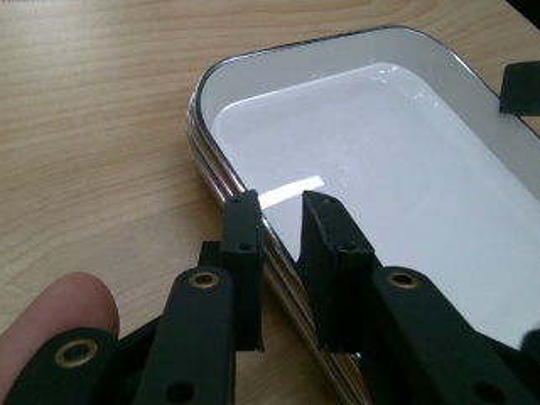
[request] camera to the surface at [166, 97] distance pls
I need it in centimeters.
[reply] 15.9
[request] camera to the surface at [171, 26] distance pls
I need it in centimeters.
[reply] 18.4
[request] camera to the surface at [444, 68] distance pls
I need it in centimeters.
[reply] 20.1
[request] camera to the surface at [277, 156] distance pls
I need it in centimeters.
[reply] 15.9
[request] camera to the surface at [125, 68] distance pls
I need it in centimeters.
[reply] 15.9
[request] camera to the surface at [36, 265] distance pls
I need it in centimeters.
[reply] 10.7
